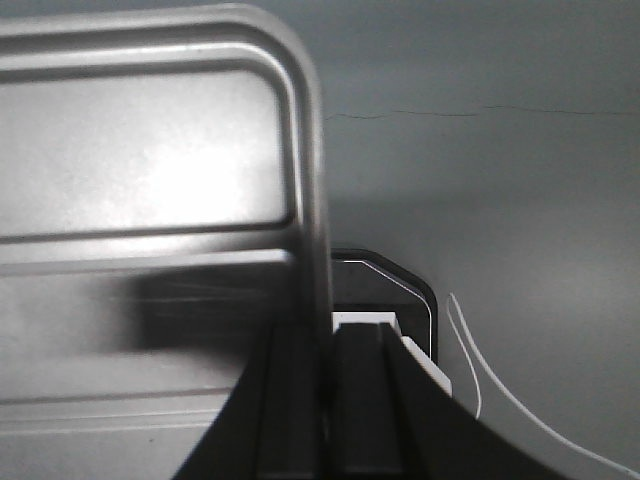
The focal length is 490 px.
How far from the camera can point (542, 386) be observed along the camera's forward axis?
1.05 meters

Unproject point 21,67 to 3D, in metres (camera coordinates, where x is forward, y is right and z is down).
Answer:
(0.123, -0.074, -0.039)

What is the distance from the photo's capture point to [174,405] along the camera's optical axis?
0.463 feet

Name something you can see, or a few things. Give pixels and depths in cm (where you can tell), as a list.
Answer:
- tray [140, 161]: 11.8 cm
- white cable [472, 369]

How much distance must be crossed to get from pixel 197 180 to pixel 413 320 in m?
0.80

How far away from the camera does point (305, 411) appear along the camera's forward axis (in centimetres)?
8.4

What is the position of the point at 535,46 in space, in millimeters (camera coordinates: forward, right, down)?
(941, 411, -339)

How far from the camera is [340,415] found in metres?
0.09

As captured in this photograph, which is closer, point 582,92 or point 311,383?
point 311,383

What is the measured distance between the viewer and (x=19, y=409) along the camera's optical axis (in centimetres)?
14.2

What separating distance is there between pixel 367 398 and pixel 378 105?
84.4 cm

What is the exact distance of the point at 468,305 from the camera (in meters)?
1.03

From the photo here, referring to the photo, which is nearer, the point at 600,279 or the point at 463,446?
the point at 463,446

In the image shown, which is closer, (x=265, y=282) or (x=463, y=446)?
(x=463, y=446)

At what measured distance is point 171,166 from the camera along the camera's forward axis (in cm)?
12.1

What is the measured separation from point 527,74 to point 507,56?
0.06 meters

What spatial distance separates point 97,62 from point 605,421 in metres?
1.26

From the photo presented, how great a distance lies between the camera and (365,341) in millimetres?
108
